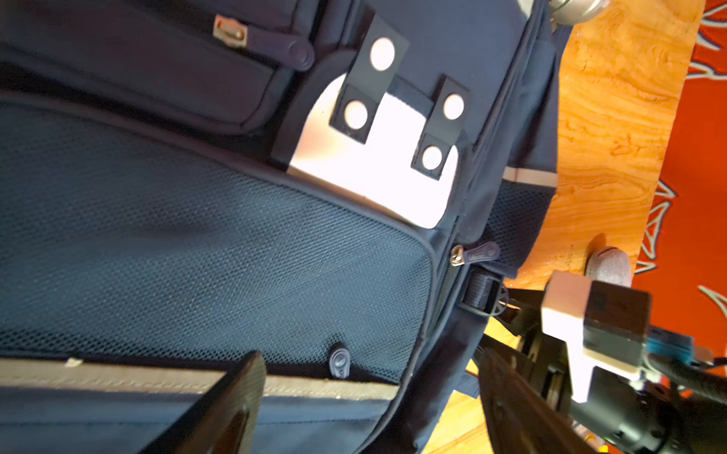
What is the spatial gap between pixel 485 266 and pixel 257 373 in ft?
0.58

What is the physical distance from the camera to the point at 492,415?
8.0 cm

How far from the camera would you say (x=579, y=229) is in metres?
0.37

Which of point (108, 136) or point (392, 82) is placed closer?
point (108, 136)

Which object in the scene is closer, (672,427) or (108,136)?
(108,136)

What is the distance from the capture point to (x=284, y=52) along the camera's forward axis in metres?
0.12

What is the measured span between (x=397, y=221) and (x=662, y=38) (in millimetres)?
516

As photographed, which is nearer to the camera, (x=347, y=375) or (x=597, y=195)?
(x=347, y=375)

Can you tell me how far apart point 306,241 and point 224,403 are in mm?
75

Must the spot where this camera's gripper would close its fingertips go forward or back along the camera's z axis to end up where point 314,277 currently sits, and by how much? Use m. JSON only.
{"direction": "forward", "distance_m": 0.049}

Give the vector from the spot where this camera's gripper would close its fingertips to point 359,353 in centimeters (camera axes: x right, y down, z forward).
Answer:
(-0.5, 3.0, 6.9)

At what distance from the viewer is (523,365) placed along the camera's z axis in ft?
0.65

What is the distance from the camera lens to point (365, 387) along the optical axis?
16.6 centimetres

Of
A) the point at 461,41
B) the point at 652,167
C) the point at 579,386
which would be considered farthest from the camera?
the point at 652,167

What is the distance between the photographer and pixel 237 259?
0.415ft

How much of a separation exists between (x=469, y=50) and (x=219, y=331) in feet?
0.69

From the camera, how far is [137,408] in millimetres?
120

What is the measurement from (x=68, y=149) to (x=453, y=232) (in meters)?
0.20

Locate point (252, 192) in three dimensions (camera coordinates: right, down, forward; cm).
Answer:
(-5.6, -1.2, 12.3)

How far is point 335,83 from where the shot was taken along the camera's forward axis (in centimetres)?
13.1

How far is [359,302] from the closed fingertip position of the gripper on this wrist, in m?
0.06

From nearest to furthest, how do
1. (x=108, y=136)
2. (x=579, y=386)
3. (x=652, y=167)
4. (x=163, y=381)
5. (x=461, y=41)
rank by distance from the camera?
(x=108, y=136)
(x=163, y=381)
(x=461, y=41)
(x=579, y=386)
(x=652, y=167)

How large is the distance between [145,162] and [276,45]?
74 mm

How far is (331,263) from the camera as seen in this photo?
0.477ft

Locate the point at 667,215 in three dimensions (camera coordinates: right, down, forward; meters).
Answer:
(0.592, -0.005, 0.505)

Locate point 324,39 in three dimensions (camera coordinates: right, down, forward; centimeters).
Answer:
(-2.2, -8.4, 12.8)

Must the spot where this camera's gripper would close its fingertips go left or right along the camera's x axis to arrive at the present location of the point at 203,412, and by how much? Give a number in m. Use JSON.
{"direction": "left", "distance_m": 0.043}
